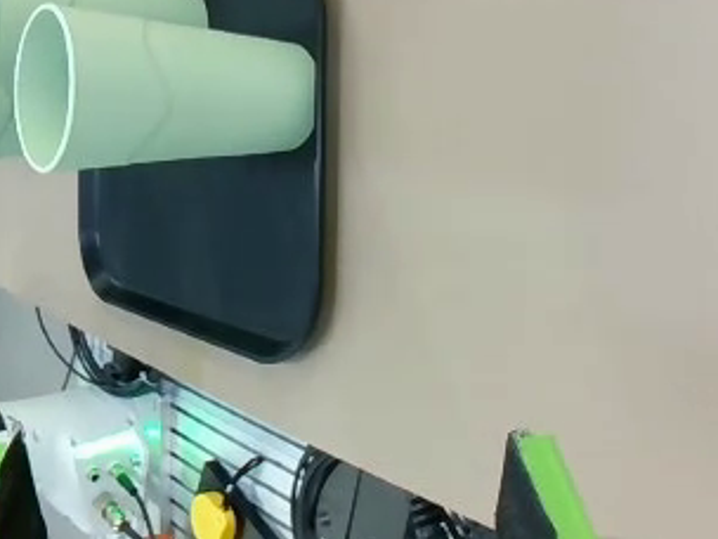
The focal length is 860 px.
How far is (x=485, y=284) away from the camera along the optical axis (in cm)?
41.2

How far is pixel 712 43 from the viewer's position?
1.022 feet

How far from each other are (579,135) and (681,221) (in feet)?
0.20

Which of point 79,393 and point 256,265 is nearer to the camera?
point 256,265

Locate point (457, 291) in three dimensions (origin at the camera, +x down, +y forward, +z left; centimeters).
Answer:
(1.1, 42.5, -4.9)

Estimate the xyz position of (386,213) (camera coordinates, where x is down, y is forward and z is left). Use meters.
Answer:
(-0.029, 0.458, -0.015)

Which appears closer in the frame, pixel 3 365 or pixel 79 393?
pixel 79 393

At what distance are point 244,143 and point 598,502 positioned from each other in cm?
26.7

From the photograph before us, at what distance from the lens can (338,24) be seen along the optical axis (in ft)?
1.55

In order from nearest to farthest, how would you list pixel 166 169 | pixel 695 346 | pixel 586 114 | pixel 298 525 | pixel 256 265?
1. pixel 695 346
2. pixel 586 114
3. pixel 256 265
4. pixel 166 169
5. pixel 298 525

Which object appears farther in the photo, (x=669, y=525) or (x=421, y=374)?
(x=421, y=374)

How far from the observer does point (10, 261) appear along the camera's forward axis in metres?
0.93

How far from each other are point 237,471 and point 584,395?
563 mm

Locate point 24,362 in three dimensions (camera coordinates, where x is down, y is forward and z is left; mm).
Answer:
(408, 3417, 1402)

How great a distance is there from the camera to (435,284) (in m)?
0.43

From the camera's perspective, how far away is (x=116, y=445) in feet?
3.17

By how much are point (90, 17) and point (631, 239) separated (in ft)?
0.90

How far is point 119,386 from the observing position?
97.5cm

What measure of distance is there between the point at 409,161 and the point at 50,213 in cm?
51.3

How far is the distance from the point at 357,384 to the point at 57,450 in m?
0.59

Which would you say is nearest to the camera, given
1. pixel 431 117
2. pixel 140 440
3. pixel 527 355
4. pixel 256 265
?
pixel 527 355

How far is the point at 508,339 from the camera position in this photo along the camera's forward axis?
402mm

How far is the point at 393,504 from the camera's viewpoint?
0.67 metres
